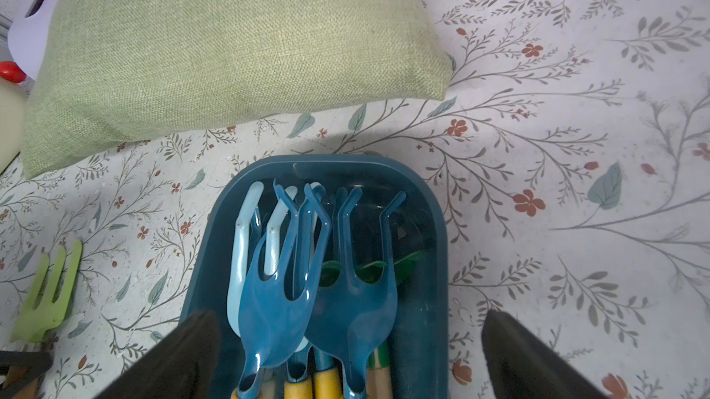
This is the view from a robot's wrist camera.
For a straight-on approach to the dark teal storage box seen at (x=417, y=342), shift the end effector 4.5 cm right and 10.1 cm down.
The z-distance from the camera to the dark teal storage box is 19.7 cm.
